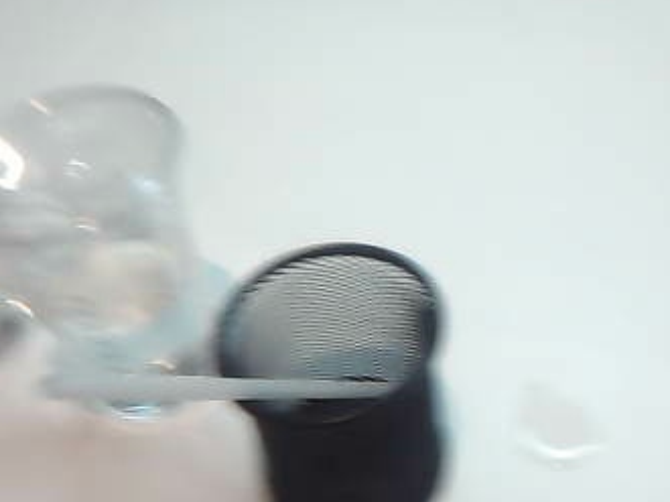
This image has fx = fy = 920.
Along the viewing direction, how far away is the surface at 289,474 in cm? A rough figure will do.

39 cm

Work out how far the surface at 112,192 is from the camera's viewpoint. Measure in cm. A rough figure will do.

36 cm

Which is at less depth: the surface at 551,456 or the surface at 57,379?

The surface at 551,456

Judging from the image, how far is the surface at 551,456 from the surface at 57,379 in cm? A rough figure will do.

25 cm

which one is more distant the surface at 352,106 or the surface at 622,316

The surface at 352,106

What depth does the camera see the surface at 244,161 at in cm? A rough figure will do.

59 cm

Can you measure the surface at 289,474 to the surface at 112,192 in cm? A rough figure will do.

14 cm

